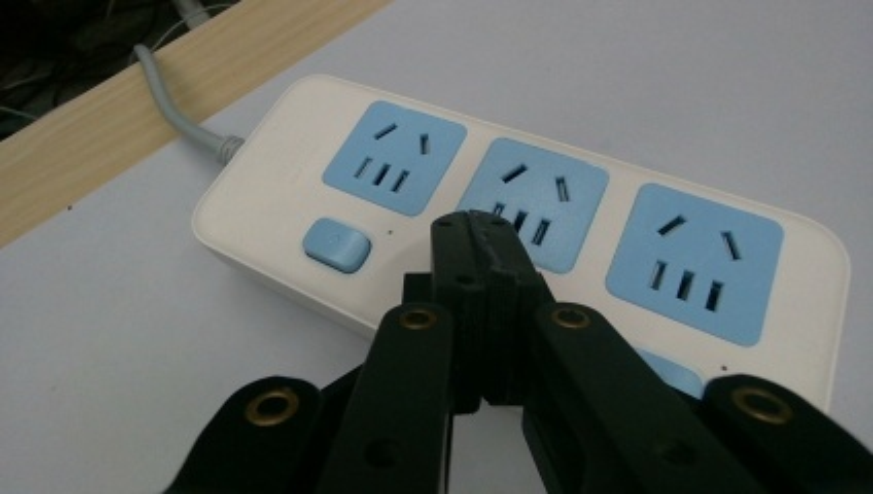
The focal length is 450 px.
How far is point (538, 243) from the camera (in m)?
0.115
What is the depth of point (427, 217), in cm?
12.2
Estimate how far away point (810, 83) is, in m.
0.162
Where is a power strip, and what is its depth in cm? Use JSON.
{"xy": [559, 245], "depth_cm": 11.3}
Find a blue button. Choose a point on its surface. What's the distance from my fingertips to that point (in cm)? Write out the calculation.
Where the fingertips would meet: at (476, 255), depth ≈ 11.2 cm
Blue button: at (338, 248), depth ≈ 11.9 cm
Ahead = object depth - fingertip depth = 11.9 - 11.2 = 0.7 cm
Right of the fingertips ≈ -3.6 cm
Down from the fingertips ≈ -0.2 cm
Total distance = sqrt(ahead^2 + right^2 + down^2) = sqrt(0.7^2 + (-3.6)^2 + (-0.2)^2) = 3.7 cm
